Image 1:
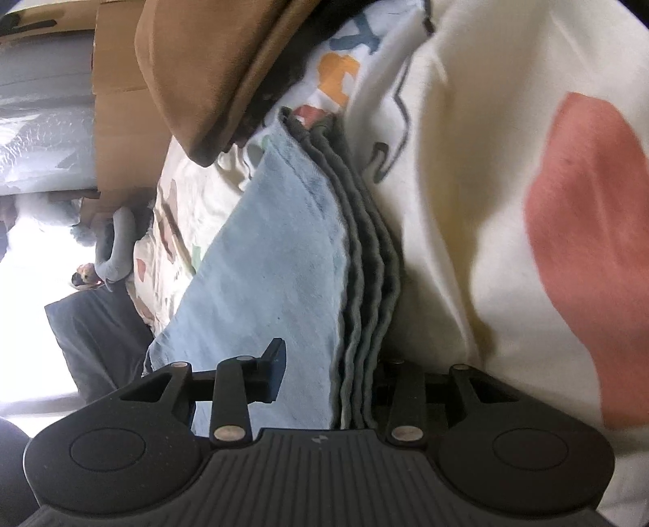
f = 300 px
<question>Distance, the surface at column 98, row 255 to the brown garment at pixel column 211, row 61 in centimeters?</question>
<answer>In the real scene, the surface at column 98, row 255 and the brown garment at pixel column 211, row 61 are separated by 113.4 cm, point to point.</answer>
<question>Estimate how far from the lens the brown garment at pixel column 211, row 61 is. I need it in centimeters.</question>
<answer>The range from the camera to the brown garment at pixel column 211, row 61 is 14.4 cm.</answer>
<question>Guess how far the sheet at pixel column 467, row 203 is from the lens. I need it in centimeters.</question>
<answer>The depth of the sheet at pixel column 467, row 203 is 8.8 cm.</answer>
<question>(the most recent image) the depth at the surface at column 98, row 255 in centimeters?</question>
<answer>The camera sees the surface at column 98, row 255 at a depth of 94.1 cm.</answer>
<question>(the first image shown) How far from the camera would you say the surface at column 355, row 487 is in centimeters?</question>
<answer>The camera is separated from the surface at column 355, row 487 by 4.4 cm.</answer>
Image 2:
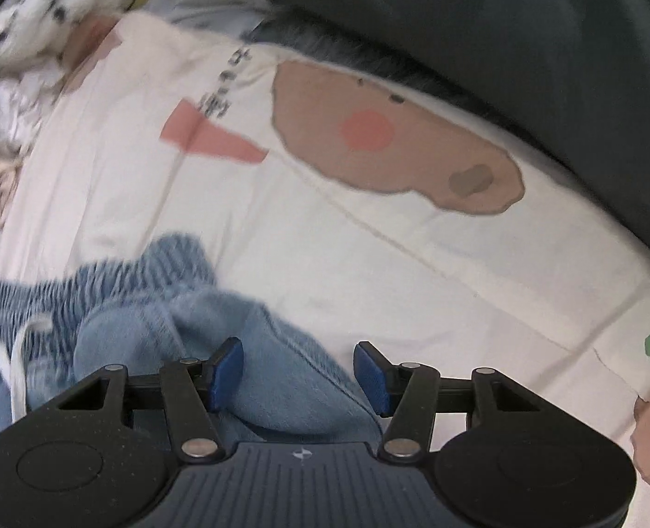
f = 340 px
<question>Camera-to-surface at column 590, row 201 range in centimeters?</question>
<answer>Along the camera's viewing axis, the surface at column 590, row 201 is 18.1 cm out.</answer>
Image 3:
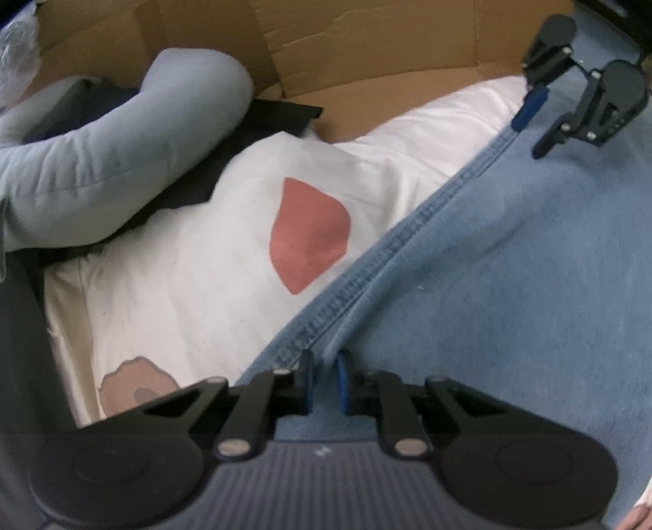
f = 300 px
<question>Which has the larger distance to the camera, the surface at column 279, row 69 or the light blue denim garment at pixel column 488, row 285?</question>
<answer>Measured from the camera, the farther of the surface at column 279, row 69 and the light blue denim garment at pixel column 488, row 285 is the surface at column 279, row 69.</answer>
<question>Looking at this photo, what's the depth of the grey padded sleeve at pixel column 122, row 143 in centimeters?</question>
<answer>In this image, the depth of the grey padded sleeve at pixel column 122, row 143 is roughly 14.3 cm.</answer>
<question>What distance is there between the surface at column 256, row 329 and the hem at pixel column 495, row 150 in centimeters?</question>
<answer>The surface at column 256, row 329 and the hem at pixel column 495, row 150 are 23.8 cm apart.</answer>
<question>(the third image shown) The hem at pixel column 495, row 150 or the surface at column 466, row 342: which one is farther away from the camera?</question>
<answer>Comparing the hem at pixel column 495, row 150 with the surface at column 466, row 342, the object at greater depth is the hem at pixel column 495, row 150.</answer>
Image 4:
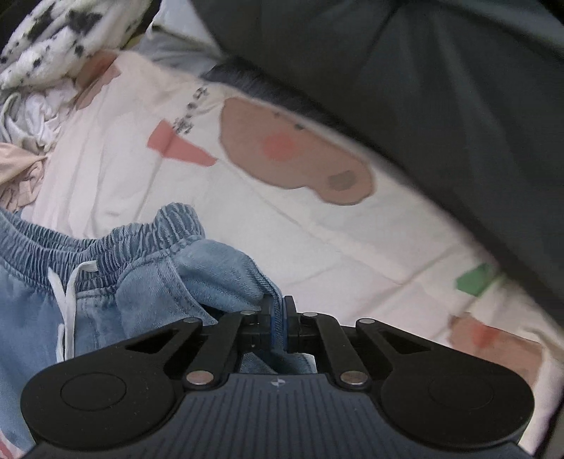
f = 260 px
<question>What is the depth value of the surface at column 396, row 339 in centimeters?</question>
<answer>The estimated depth of the surface at column 396, row 339 from the camera is 7.8 cm.</answer>
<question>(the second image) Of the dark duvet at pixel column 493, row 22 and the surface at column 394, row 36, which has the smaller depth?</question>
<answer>Weighing the dark duvet at pixel column 493, row 22 against the surface at column 394, row 36 for camera distance, the nearer is the dark duvet at pixel column 493, row 22.</answer>
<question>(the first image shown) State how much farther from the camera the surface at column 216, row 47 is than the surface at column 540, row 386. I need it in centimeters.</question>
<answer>The range offset of the surface at column 216, row 47 beyond the surface at column 540, row 386 is 6.3 cm.</answer>
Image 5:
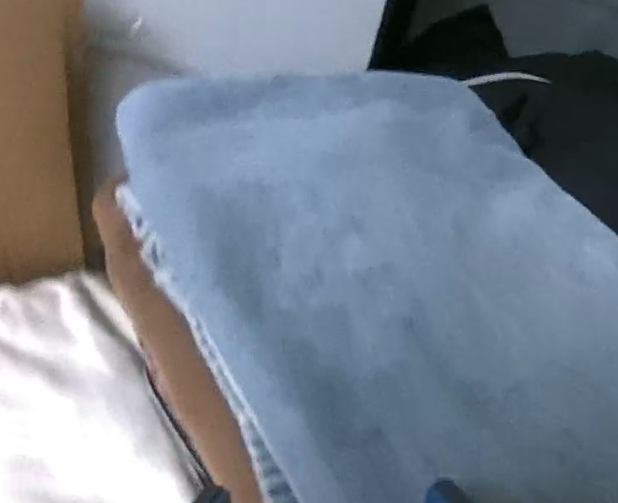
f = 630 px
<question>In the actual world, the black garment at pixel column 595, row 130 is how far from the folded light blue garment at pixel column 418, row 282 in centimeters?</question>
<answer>The vector from the black garment at pixel column 595, row 130 to the folded light blue garment at pixel column 418, row 282 has a length of 34.4 cm.</answer>
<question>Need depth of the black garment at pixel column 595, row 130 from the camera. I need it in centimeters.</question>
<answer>The black garment at pixel column 595, row 130 lies at roughly 49.4 cm from the camera.</answer>
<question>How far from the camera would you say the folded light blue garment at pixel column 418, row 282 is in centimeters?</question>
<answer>Looking through the camera, the folded light blue garment at pixel column 418, row 282 is about 24.5 cm away.</answer>
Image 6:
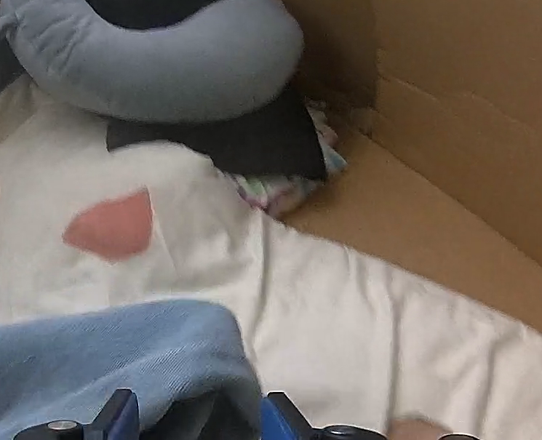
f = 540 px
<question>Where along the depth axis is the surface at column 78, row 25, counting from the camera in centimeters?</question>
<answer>The z-distance from the camera to the surface at column 78, row 25 is 44.8 cm.</answer>
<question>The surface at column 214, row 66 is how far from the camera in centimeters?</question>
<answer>The scene depth at the surface at column 214, row 66 is 46.6 cm.</answer>
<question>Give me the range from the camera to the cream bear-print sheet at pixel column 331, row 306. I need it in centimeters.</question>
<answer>The cream bear-print sheet at pixel column 331, row 306 is at a depth of 40.3 cm.</answer>
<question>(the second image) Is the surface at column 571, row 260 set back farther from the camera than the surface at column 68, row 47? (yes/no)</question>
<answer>No.</answer>
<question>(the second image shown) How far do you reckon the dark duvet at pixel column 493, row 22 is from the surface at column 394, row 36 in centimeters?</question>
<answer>Going straight from the dark duvet at pixel column 493, row 22 to the surface at column 394, row 36 covers 7.5 cm.</answer>
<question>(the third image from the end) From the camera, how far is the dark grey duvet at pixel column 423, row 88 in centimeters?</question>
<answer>Looking through the camera, the dark grey duvet at pixel column 423, row 88 is about 18.3 cm away.</answer>
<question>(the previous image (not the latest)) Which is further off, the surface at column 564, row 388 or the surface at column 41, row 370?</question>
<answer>For the surface at column 564, row 388 versus the surface at column 41, row 370, the deeper object is the surface at column 41, row 370.</answer>
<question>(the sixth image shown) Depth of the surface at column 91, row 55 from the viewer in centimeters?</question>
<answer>Along the camera's viewing axis, the surface at column 91, row 55 is 44.2 cm out.</answer>
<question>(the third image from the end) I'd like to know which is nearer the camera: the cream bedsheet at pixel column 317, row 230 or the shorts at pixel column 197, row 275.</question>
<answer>Comparing how far the cream bedsheet at pixel column 317, row 230 and the shorts at pixel column 197, row 275 are from the camera, the nearer is the shorts.</answer>
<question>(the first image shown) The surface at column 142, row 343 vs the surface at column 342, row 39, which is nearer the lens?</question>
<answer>When the surface at column 142, row 343 and the surface at column 342, row 39 are compared by distance to the camera, the closer is the surface at column 342, row 39.</answer>
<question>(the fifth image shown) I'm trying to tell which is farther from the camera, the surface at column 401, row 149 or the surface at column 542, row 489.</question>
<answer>When the surface at column 401, row 149 and the surface at column 542, row 489 are compared by camera distance, the farther is the surface at column 401, row 149.</answer>
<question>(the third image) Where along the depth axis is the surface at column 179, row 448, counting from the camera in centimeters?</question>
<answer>The surface at column 179, row 448 appears at a camera distance of 5.8 cm.</answer>
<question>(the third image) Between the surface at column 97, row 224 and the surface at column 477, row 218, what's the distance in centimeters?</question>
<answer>The estimated distance from the surface at column 477, row 218 to the surface at column 97, row 224 is 26.2 cm.</answer>
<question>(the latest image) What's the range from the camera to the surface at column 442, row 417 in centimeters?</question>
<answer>The surface at column 442, row 417 is at a depth of 33.2 cm.</answer>
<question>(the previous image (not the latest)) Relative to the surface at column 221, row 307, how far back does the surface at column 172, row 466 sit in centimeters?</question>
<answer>The surface at column 172, row 466 is farther from the camera than the surface at column 221, row 307 by 8.3 cm.</answer>
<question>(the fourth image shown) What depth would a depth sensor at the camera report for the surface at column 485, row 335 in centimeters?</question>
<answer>The distance from the camera to the surface at column 485, row 335 is 20.7 cm.</answer>
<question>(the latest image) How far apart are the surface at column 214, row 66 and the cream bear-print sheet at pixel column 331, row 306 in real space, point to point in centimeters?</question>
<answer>Taking depth into account, the surface at column 214, row 66 and the cream bear-print sheet at pixel column 331, row 306 are 23.0 cm apart.</answer>
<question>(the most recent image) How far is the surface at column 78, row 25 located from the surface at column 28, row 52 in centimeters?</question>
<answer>The estimated distance from the surface at column 28, row 52 to the surface at column 78, row 25 is 5.4 cm.</answer>
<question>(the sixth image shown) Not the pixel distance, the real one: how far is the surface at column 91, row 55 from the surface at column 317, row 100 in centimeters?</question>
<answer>The direct distance between the surface at column 91, row 55 and the surface at column 317, row 100 works out to 26.6 cm.</answer>
